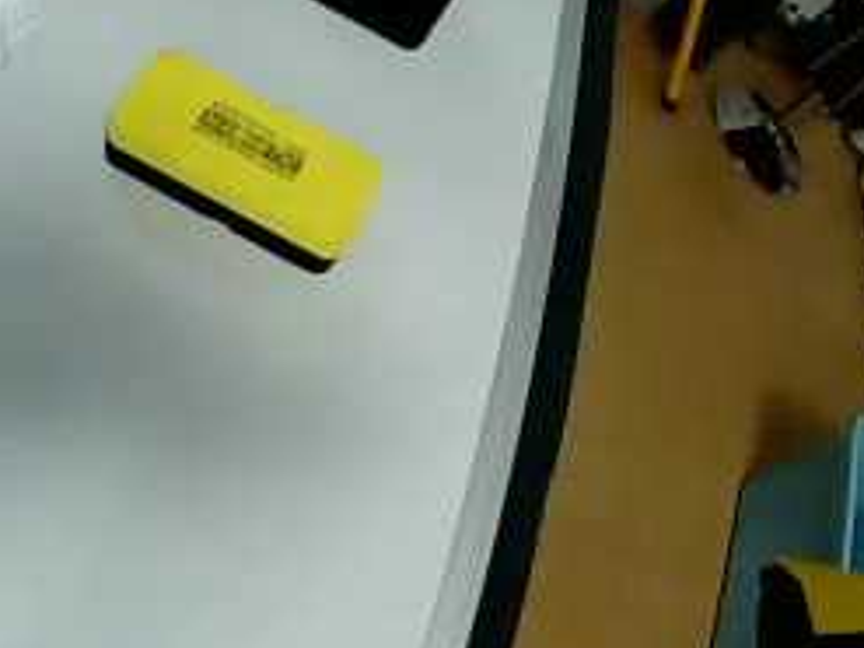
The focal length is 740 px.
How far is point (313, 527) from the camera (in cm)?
26.1
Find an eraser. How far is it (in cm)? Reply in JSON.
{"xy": [239, 155], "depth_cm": 29.2}
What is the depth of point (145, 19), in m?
0.335
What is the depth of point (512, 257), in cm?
34.7
